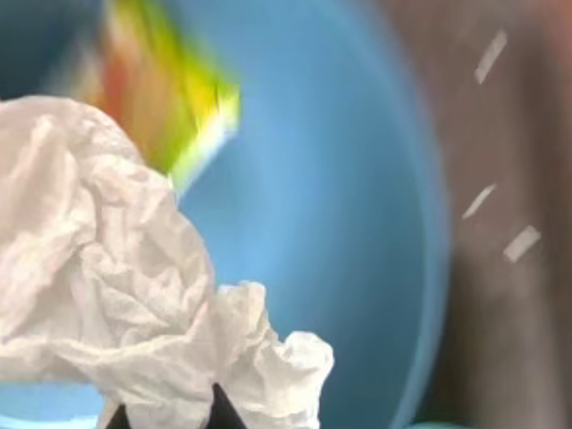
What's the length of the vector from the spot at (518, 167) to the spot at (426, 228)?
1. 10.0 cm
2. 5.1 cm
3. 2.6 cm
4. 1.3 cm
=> 1
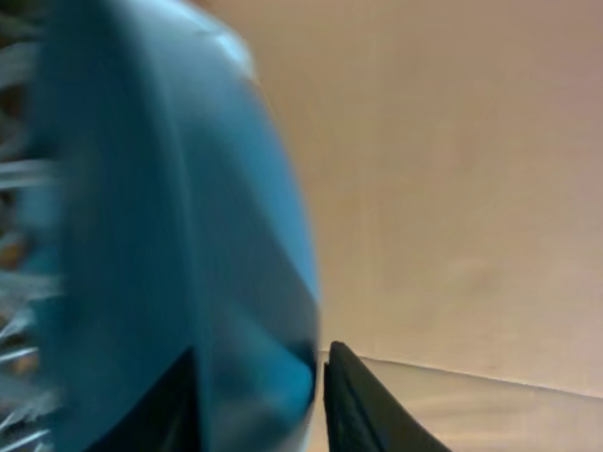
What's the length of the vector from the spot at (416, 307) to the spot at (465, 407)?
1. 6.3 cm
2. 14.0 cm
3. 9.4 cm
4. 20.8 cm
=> 3
